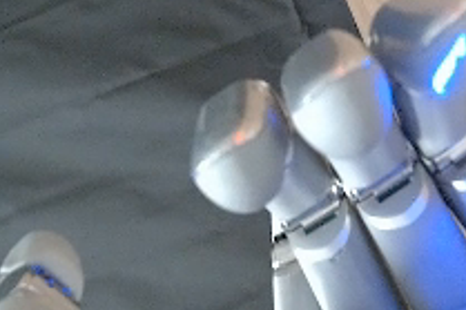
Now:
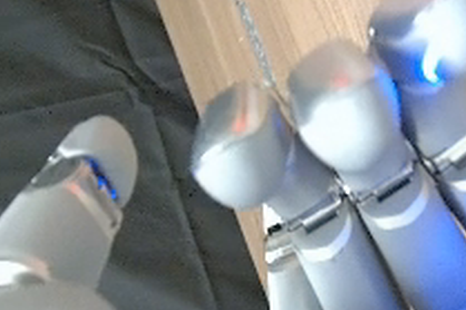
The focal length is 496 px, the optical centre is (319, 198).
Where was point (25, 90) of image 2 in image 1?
out of view
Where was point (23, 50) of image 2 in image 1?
out of view
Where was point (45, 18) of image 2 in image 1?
out of view
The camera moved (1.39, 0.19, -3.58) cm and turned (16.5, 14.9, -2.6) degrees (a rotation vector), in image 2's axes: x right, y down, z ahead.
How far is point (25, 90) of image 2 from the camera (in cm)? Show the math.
In image 1: out of view, so can't triangulate
Depth ≈ 57.3 cm
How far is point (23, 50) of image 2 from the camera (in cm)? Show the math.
In image 1: out of view, so can't triangulate
Depth ≈ 57.8 cm
